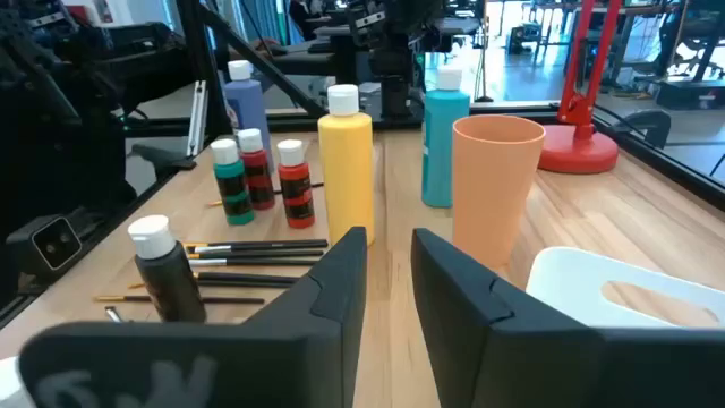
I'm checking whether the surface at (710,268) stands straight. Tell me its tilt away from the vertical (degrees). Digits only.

90

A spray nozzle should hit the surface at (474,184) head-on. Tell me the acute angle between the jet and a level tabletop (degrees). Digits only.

7

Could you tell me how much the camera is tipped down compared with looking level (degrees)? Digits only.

30

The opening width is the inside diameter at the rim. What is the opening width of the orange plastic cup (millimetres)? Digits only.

70

